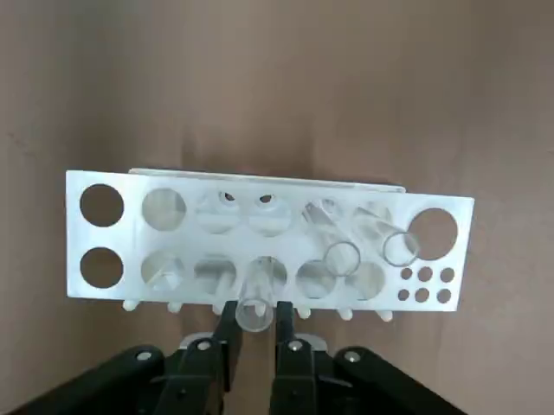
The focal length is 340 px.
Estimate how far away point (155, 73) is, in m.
0.25
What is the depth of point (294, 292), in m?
0.19
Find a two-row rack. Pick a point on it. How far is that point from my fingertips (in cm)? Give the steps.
Where the fingertips would meet: at (260, 321), depth ≈ 15.6 cm
Two-row rack: at (260, 239), depth ≈ 18.0 cm
Forward = object depth - fingertip depth = 18.0 - 15.6 = 2.4 cm
Right of the fingertips ≈ -0.2 cm
Down from the fingertips ≈ -3.6 cm
Distance = √(forward² + right² + down²) = √(2.4² + (-0.2)² + (-3.6)²) = 4.3 cm
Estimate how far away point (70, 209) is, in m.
0.17
